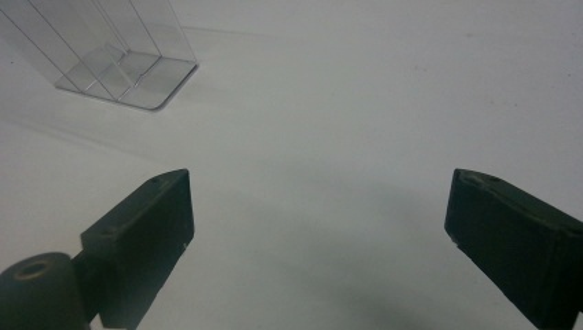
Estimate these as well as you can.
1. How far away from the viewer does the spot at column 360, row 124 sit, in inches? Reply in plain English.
Relative to the camera, the spot at column 360, row 124 sits at a depth of 7.3 in.
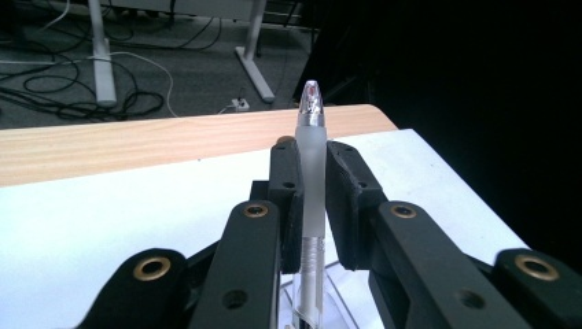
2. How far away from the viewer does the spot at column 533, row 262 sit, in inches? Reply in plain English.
Relative to the camera, the spot at column 533, row 262 sits at a depth of 2.4 in.
